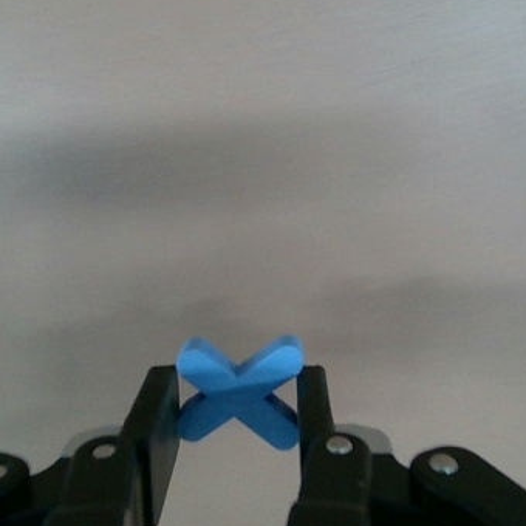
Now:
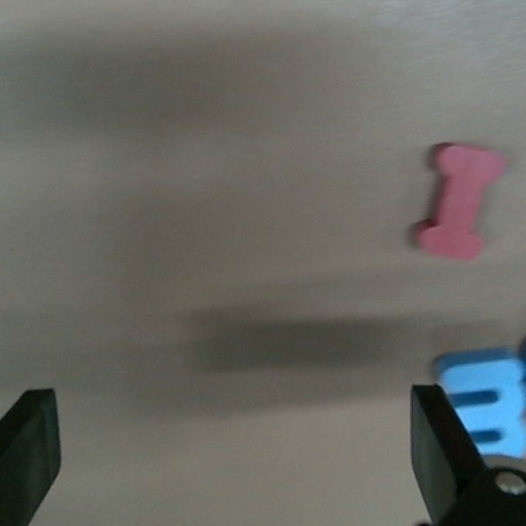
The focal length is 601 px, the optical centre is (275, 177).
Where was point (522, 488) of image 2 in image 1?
on the gripper
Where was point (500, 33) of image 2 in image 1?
out of view
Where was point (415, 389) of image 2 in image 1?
on the gripper
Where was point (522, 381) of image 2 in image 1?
out of view
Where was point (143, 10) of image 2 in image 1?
out of view
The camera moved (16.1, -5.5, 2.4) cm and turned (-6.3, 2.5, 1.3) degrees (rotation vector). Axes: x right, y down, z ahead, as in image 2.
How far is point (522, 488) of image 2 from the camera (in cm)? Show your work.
Match in image 1: it moves with the camera, so can't triangulate
Estimated depth ≈ 10.1 cm
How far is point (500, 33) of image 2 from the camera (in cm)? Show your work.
Match in image 1: out of view, so can't triangulate
Estimated depth ≈ 16.1 cm
